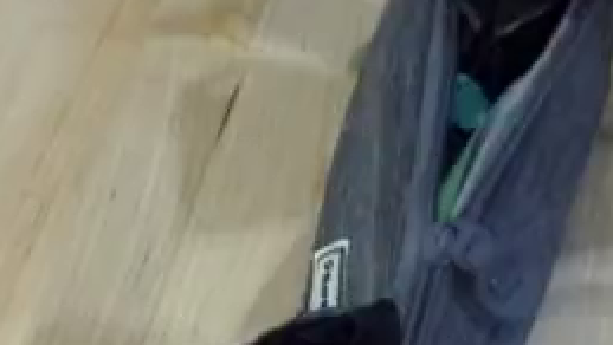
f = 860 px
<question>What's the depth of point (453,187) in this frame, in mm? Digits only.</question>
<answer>242</answer>
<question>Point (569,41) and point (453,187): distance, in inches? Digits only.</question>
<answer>2.6</answer>
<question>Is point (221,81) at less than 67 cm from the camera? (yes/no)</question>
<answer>yes</answer>
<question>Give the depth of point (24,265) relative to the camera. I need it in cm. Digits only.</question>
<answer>34.9</answer>
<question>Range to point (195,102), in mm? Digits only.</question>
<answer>376</answer>
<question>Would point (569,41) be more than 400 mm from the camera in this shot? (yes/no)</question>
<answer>no</answer>
